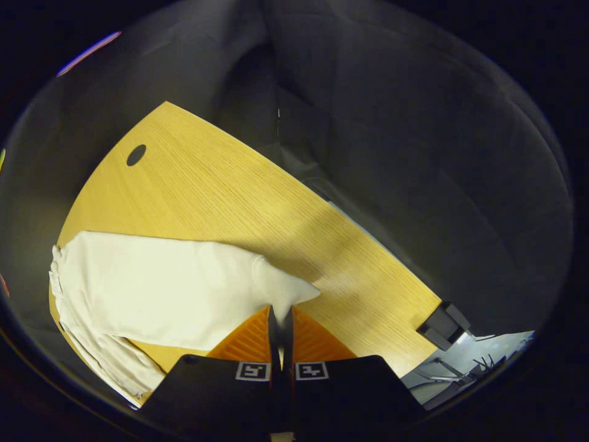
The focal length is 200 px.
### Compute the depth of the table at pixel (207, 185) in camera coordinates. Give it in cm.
approx. 25.7 cm

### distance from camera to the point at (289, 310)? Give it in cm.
approx. 13.3 cm

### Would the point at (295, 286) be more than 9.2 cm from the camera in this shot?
yes

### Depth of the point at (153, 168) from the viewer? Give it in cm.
approx. 27.8 cm

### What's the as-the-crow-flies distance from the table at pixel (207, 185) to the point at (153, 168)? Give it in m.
approx. 0.142 m

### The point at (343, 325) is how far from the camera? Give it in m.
approx. 0.190 m

